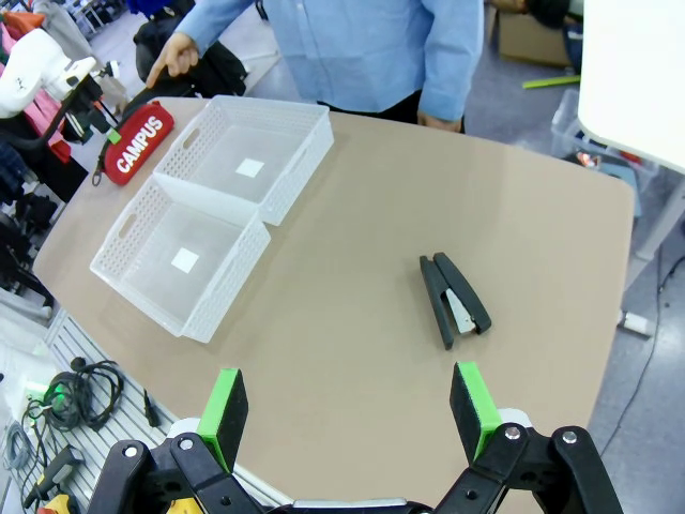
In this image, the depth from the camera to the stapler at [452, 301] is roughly 18.1 inches.
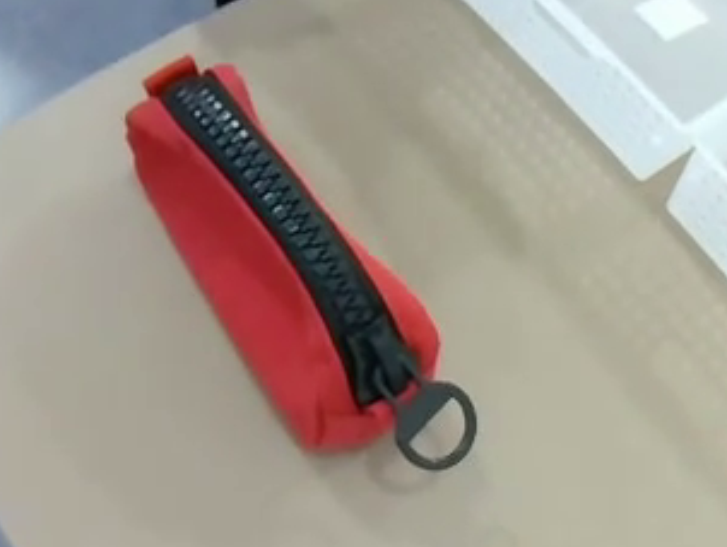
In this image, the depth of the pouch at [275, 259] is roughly 15.5 inches.
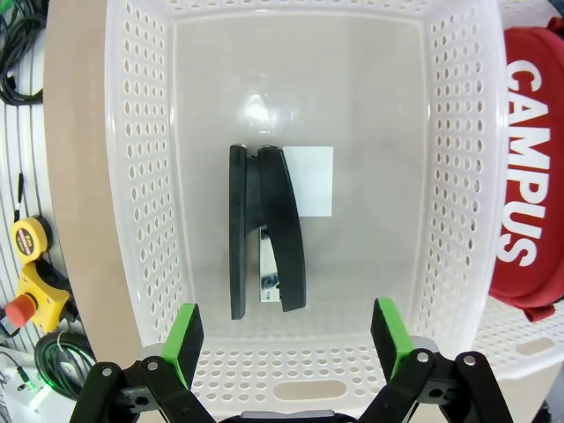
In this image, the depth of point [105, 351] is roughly 10.5 inches.
